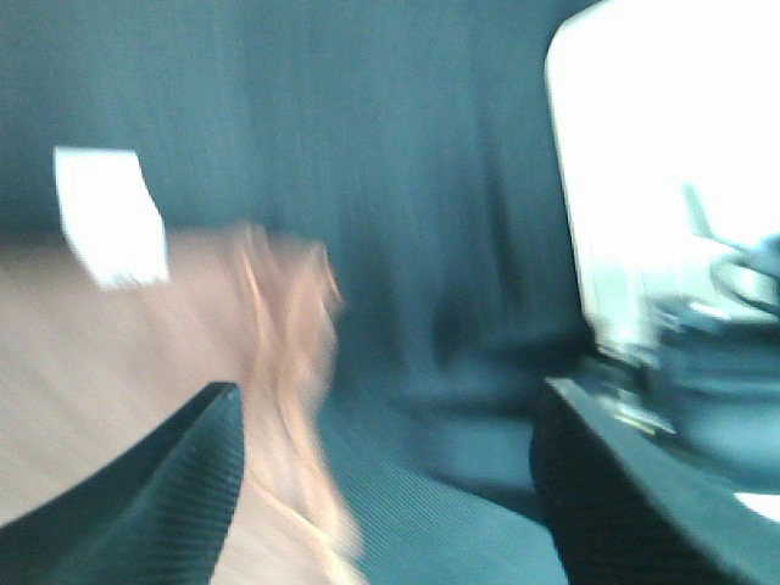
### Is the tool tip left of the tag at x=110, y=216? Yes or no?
no

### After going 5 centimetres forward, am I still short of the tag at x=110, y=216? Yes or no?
yes

